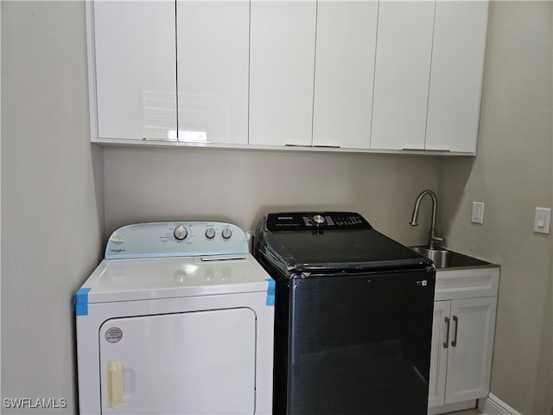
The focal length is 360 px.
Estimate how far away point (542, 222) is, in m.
1.771
